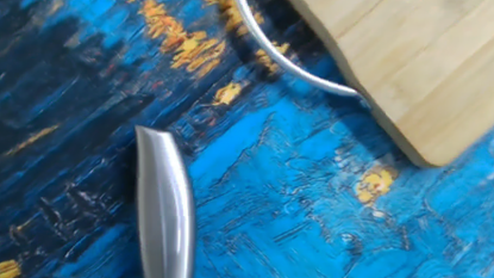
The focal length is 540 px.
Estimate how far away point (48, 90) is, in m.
0.297
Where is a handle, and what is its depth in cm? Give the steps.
Location: (166, 232)
Opposite edges: (138, 238), (194, 238)
Size in pixels = 194 - 138 = 56 px
Physical size: about 3.0 cm
Distance = focal length * physical size / size in pixels = 540 * 3.0 / 56 = 28.9 cm
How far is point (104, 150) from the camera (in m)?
0.299
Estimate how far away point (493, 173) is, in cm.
31.5
